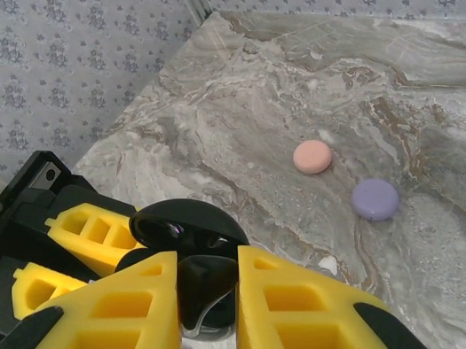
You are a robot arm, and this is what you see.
Between the round lavender disc at (375, 196) and the pink disc at (313, 154), the more distant from the lens is the pink disc.
For the pink disc at (313, 154), the width is 49 mm.
